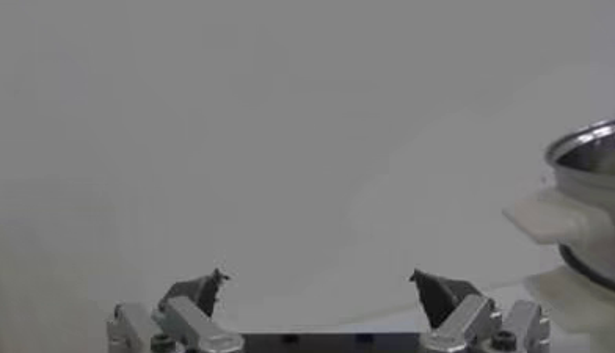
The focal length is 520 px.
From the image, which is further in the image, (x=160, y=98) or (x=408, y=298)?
(x=408, y=298)

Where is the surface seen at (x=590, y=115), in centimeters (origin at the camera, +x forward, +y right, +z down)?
(66.0, 35.9, -7.8)

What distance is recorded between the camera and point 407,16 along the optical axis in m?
0.618

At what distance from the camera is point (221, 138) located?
637 millimetres

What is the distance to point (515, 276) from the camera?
704 millimetres

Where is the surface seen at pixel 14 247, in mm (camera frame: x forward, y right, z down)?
(652, -377, 91)

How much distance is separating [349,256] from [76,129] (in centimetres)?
38.0

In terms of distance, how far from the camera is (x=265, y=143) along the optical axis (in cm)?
64.2

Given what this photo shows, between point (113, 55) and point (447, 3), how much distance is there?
0.405 metres

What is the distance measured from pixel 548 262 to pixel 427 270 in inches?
6.43

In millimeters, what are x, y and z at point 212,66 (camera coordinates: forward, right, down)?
(616, -115, -132)

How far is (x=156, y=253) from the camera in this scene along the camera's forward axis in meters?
0.666

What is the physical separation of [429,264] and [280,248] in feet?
0.654

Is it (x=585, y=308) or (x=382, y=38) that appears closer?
(x=585, y=308)

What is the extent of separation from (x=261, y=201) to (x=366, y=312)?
21.0 cm

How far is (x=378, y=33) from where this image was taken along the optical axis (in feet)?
2.036

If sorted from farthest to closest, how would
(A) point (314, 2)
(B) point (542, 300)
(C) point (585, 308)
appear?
(A) point (314, 2)
(B) point (542, 300)
(C) point (585, 308)

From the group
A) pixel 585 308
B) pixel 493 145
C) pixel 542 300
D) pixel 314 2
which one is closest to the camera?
pixel 585 308

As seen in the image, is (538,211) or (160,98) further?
(160,98)

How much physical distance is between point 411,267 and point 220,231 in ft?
0.843

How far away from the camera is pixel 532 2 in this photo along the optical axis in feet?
2.041

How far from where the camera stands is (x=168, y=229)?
2.164 feet

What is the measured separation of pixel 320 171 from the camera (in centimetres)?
65.5
